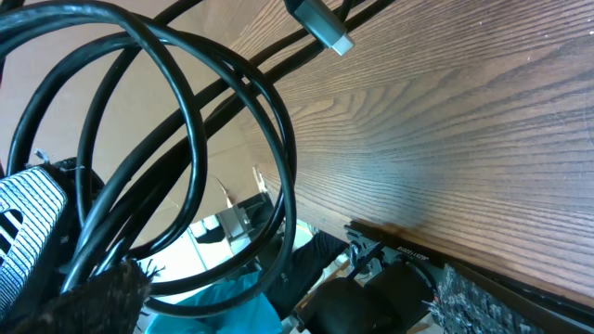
1. The spot at 208,195 and the spot at 42,278: which is further from the camera? Reply in plain English.
The spot at 208,195.
2. What is the depth value of the spot at 498,83, in inches? Reply in plain English.
8.9 inches or so.
3. Roughly how far is the spot at 554,162 from the spot at 20,297 in the actual scene, in inches? Reply in plain English.
The distance is about 11.9 inches.
4. Compute the norm of the vector from the spot at 498,83 to the spot at 565,278. (in inches) Reply in plain English.
Around 6.7 inches.
5. checking depth order, the spot at 554,162 or the spot at 432,113 nearer the camera? Reply in plain English.
The spot at 554,162 is closer.
